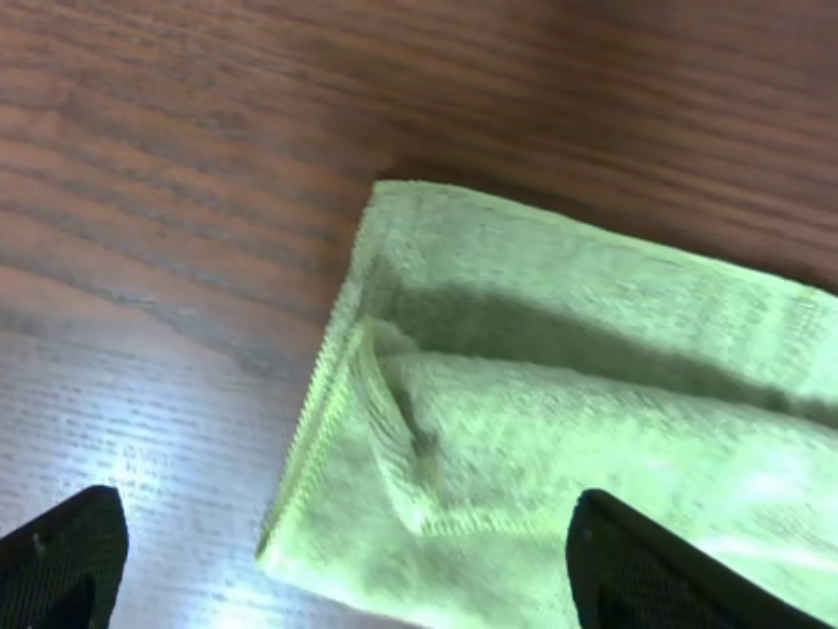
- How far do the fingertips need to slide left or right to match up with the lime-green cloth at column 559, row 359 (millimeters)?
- Something like 73 millimeters right.
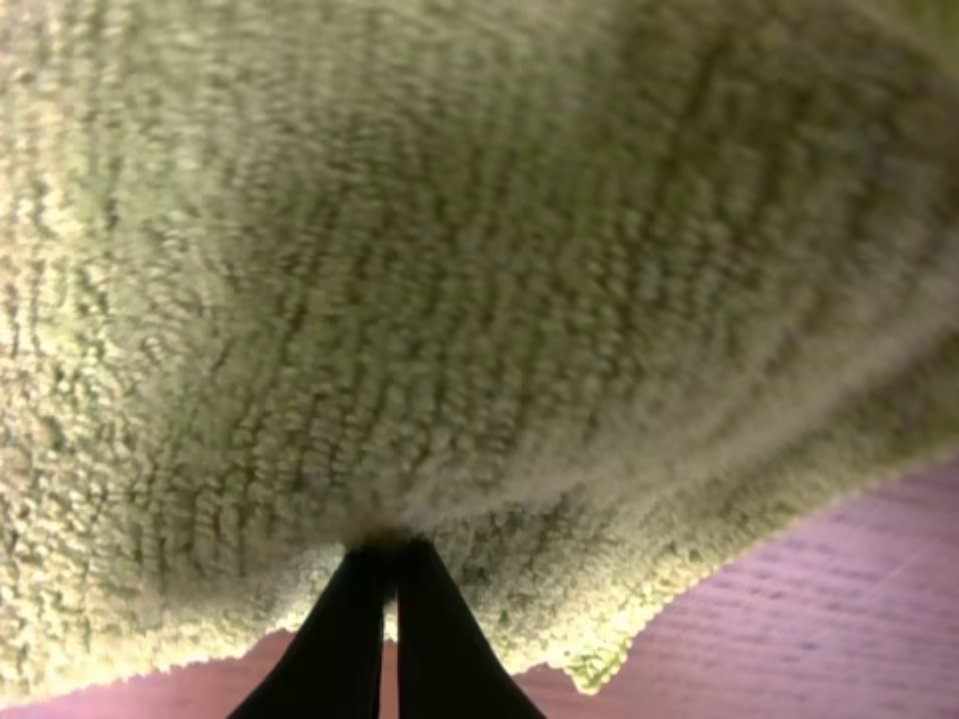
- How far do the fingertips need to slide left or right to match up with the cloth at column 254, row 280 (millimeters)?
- Something like 13 millimeters left.
